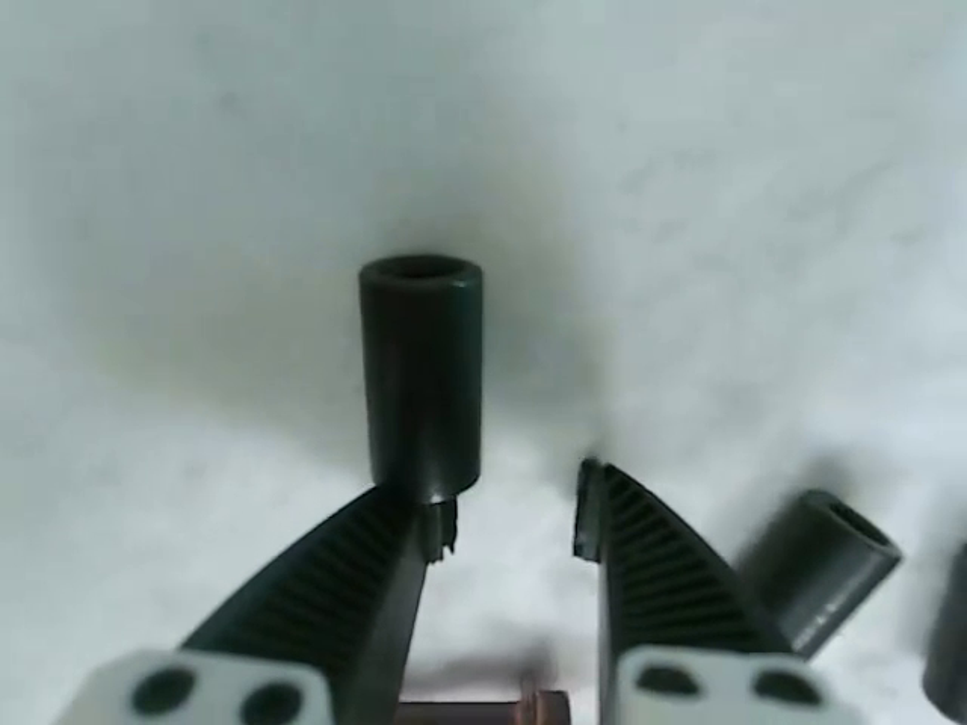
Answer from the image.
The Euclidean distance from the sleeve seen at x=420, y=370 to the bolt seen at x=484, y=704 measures 0.081 meters.
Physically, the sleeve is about 0.041 meters in length.
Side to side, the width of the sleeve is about 0.018 meters.
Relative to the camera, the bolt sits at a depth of 0.143 meters.
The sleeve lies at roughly 0.104 meters from the camera.
